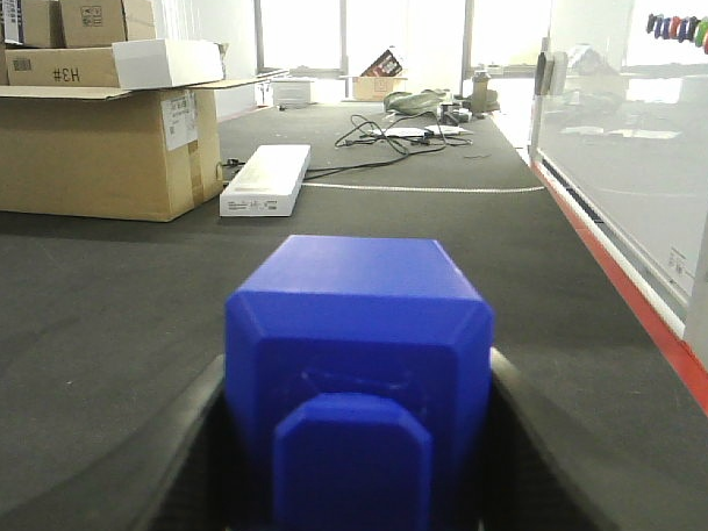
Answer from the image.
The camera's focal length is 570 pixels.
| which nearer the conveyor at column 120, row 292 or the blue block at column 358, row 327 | The blue block. |
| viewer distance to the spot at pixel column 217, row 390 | 10.2cm. |
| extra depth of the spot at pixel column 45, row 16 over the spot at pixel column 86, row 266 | 16.1cm. |
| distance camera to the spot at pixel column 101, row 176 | 106.9cm. |
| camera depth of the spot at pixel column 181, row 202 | 112.3cm. |
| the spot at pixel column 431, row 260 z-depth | 12.3cm. |
